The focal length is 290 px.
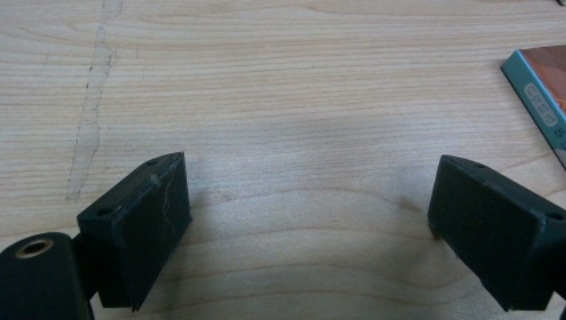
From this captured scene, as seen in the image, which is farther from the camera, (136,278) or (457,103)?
(457,103)

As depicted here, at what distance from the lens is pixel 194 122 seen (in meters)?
0.119

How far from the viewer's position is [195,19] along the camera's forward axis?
146 millimetres

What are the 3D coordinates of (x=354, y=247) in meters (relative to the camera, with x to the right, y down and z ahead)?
(0.024, 0.029, 0.097)

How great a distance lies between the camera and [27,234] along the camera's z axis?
3.88 inches

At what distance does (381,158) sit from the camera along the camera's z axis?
111 mm

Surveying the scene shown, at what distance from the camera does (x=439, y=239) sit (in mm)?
97

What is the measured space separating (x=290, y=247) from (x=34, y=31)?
16.4cm

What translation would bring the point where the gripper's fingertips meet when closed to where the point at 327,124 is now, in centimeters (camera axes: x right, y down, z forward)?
(0.9, -2.2, 0.5)

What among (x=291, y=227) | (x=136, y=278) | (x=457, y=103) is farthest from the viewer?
(x=457, y=103)

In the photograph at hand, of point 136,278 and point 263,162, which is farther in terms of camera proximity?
point 263,162

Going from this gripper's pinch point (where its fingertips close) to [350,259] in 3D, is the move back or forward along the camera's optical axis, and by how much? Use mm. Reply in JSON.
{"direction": "back", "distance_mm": 19}

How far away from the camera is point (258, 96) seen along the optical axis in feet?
0.408

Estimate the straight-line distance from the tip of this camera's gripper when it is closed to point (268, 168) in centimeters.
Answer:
1.6

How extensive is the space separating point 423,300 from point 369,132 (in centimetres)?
6.2

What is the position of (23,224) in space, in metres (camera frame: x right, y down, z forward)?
(-0.090, 0.022, 0.100)

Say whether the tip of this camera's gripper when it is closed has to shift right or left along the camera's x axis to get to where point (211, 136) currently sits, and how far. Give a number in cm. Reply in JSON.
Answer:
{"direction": "left", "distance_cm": 3.8}

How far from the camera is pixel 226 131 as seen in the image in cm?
11.7

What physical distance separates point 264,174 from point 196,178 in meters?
0.025

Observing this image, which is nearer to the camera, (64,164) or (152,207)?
(152,207)

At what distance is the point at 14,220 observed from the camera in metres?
0.101

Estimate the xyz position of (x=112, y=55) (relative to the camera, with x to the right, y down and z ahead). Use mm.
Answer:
(-80, -50, 136)

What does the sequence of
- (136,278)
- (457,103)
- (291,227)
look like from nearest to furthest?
(136,278), (291,227), (457,103)

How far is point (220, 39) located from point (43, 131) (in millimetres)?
85

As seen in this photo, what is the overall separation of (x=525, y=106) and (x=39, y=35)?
0.747 feet

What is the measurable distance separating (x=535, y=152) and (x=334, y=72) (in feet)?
0.282

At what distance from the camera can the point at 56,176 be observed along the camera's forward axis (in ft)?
0.355
